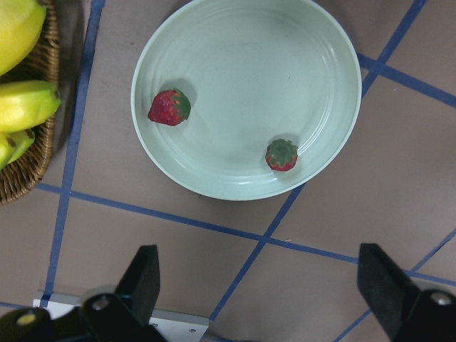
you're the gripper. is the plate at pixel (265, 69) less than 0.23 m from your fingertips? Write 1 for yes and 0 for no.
1
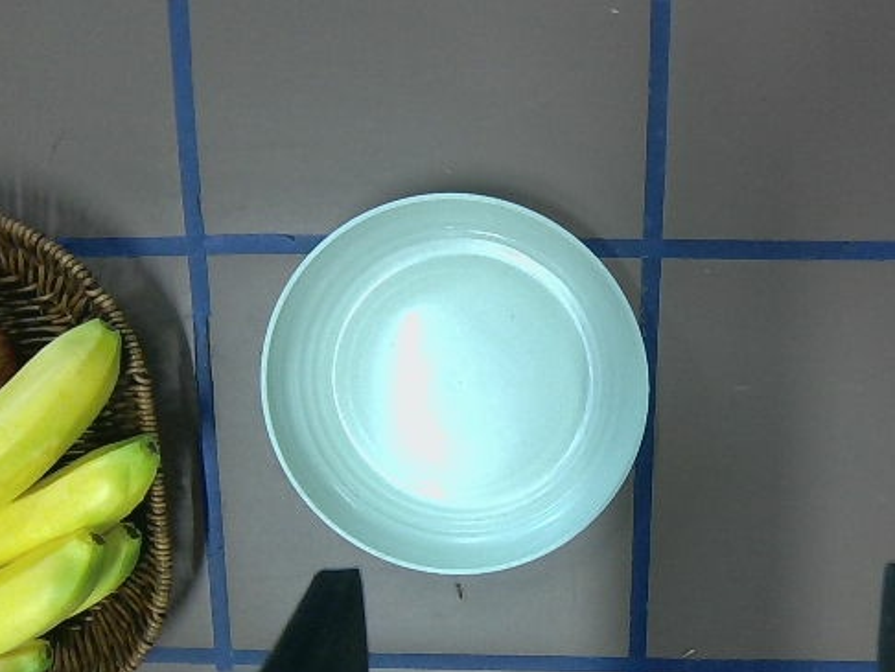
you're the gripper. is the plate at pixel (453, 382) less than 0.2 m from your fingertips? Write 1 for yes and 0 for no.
0
